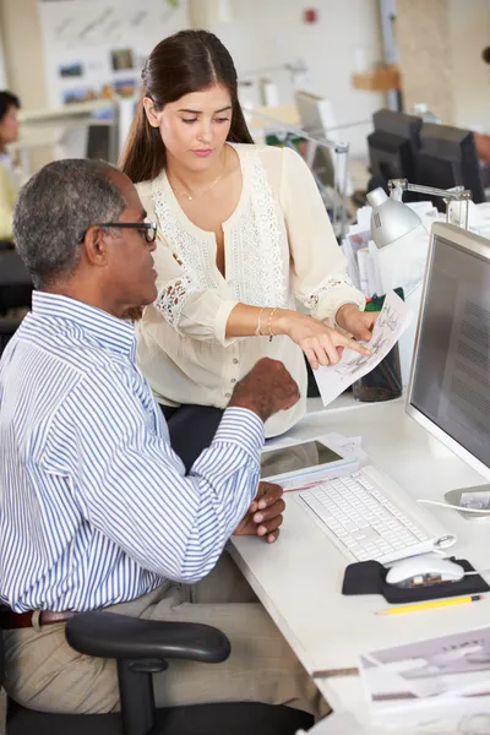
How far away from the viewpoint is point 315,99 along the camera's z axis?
14.0ft

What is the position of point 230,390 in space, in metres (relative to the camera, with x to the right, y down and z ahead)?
(-0.03, 0.05, 2.18)

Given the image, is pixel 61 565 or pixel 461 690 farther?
pixel 61 565

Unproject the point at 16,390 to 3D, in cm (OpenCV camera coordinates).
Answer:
(-34, 3, 152)

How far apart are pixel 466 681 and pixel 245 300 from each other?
44.3 inches

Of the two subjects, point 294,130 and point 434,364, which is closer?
point 434,364

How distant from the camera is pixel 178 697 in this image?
1.56 metres

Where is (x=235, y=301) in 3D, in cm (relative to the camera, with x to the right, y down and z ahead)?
(-2, -13, 210)

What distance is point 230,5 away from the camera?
28.8 feet

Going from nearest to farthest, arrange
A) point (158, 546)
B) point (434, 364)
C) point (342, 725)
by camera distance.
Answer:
point (342, 725), point (158, 546), point (434, 364)

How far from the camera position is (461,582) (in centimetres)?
146

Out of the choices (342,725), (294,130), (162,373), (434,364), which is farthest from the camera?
(294,130)

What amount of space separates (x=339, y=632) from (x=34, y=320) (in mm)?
636

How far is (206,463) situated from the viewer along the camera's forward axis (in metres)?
1.51

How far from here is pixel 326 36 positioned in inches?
356

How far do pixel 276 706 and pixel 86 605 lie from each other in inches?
12.9

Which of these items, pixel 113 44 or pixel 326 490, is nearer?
pixel 326 490

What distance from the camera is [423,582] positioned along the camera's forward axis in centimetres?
147

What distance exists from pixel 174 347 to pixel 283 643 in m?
0.79

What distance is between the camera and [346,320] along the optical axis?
6.49 ft

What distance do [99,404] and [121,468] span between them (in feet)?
0.31

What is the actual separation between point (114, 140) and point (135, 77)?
313cm

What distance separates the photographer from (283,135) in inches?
168
